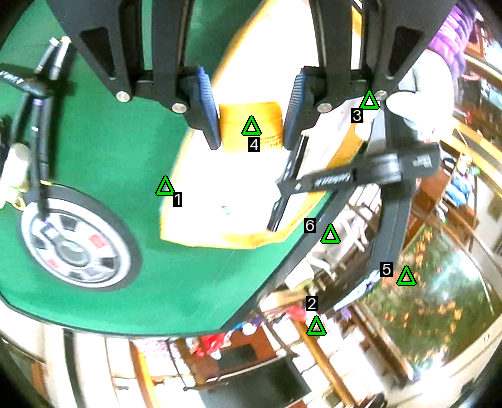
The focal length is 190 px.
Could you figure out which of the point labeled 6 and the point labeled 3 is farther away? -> point labeled 6
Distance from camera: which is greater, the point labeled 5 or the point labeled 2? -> point labeled 2
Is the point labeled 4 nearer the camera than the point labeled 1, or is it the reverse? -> point labeled 4
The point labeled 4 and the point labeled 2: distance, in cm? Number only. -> 316.4
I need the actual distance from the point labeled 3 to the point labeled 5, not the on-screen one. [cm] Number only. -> 306.3
